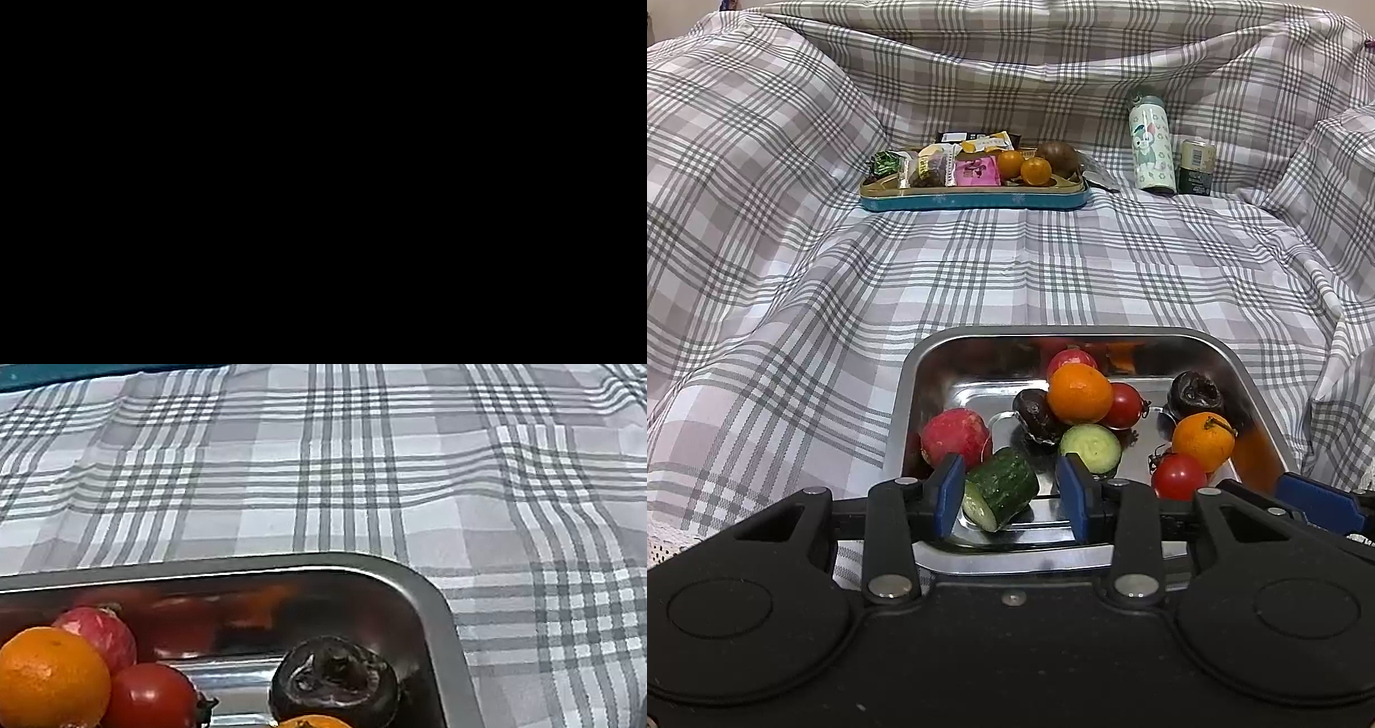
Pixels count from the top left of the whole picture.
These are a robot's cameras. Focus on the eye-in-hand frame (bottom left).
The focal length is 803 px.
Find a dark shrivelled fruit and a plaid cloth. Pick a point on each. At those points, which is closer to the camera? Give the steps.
Dark shrivelled fruit: pixel (336, 685), depth ≈ 27.0 cm
Plaid cloth: pixel (478, 453), depth ≈ 38.0 cm
Comparison: 27.0 < 38.0
Closer: dark shrivelled fruit
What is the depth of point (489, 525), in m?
0.33
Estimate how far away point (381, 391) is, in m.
0.46
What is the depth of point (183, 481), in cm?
39.6
